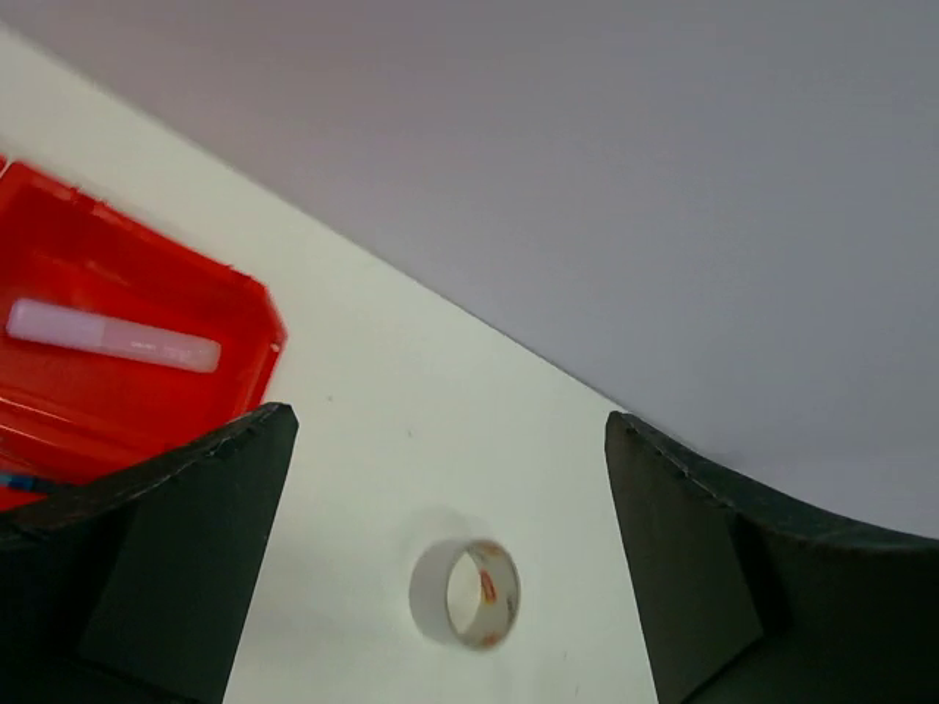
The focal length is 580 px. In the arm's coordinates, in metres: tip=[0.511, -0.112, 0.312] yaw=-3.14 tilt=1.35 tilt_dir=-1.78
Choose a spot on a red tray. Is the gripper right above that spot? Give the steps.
Red tray: pixel (135, 272)
Spot straight below the gripper: (128, 514)
Error right in the image: about -0.035 m
Error up in the image: about 0.140 m
Image right, in the arm's axes = (cos(yaw), sin(yaw)) = (cos(-3.14), sin(-3.14)) = (-1.000, -0.002)
Image up, in the arm's axes = (-sin(yaw), cos(yaw)) = (0.002, -1.000)
Move = error right * image right + error up * image up = -0.035 * (-1.000, -0.002) + 0.140 * (0.002, -1.000) = (0.035, -0.140) m
New position = tip + move = (0.511, -0.112) + (0.035, -0.140) = (0.546, -0.252) m
Length of the move = sqrt(0.035^2 + (-0.140)^2) = 0.144 m
Lined up (within 0.02 m)? 0.144 >= 0.02, so no
